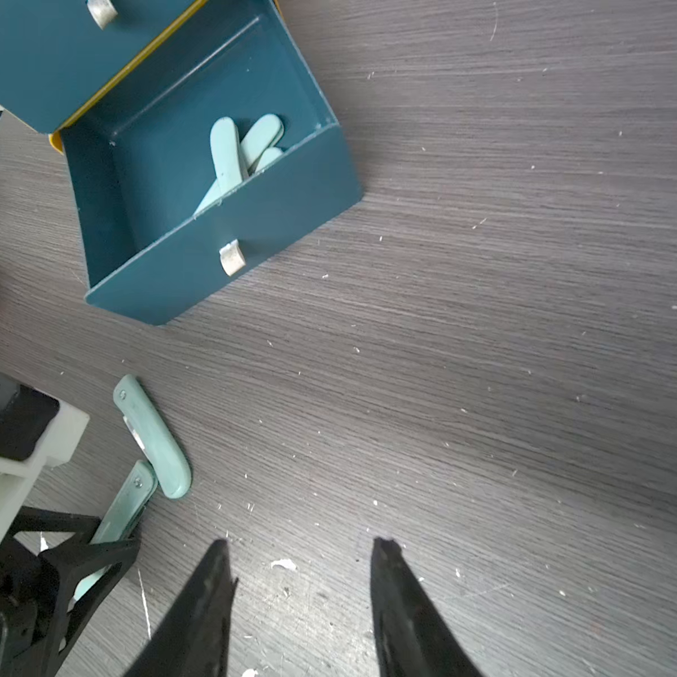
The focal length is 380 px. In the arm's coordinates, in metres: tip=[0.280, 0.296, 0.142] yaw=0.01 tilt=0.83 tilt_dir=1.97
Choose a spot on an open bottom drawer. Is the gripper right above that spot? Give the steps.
Open bottom drawer: at (256, 234)
Spot straight below the gripper: (405, 506)
Gap right in the image: about -0.080 m
Gap up in the image: about 0.155 m
Image right, in the arm's axes = (cos(yaw), sin(yaw)) = (cos(0.01), sin(0.01)) = (1.000, 0.010)
Image up, in the arm's axes = (-sin(yaw), cos(yaw)) = (-0.010, 1.000)
Move = gap right * image right + gap up * image up = -0.080 * (1.000, 0.010) + 0.155 * (-0.010, 1.000) = (-0.082, 0.154) m
New position = tip + move = (0.280, 0.296) + (-0.082, 0.154) = (0.198, 0.450) m
Distance to move = sqrt((-0.082)^2 + 0.154^2) = 0.174 m
Lined up (within 0.02 m)? 0.174 >= 0.02, so no
